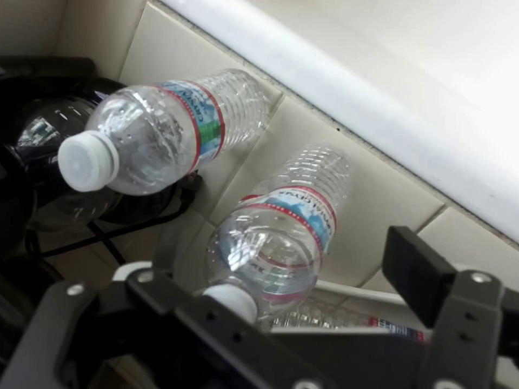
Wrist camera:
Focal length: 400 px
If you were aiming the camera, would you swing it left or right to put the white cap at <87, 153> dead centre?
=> left
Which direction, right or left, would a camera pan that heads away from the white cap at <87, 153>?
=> right
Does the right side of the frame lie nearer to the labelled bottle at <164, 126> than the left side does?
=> no
